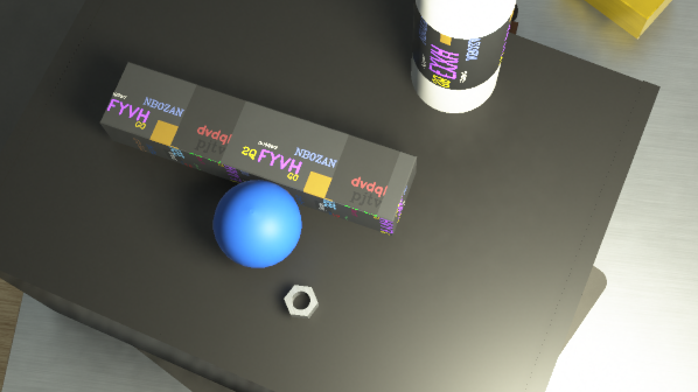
What's the camera depth reading for the nut at (x=299, y=292)? Round it.

67 cm

From this vantage point, how far off is the box at (x=260, y=147)? Round it.

67 cm

Tell me how far into the scene the ball at (x=257, y=224) sits, measured from the camera. Round it.

63 cm

I'd like the distance from the camera to the spot at pixel (x=514, y=148). Round it.

70 cm

What is the depth value of the spot at pixel (x=362, y=229)? Round it.

68 cm

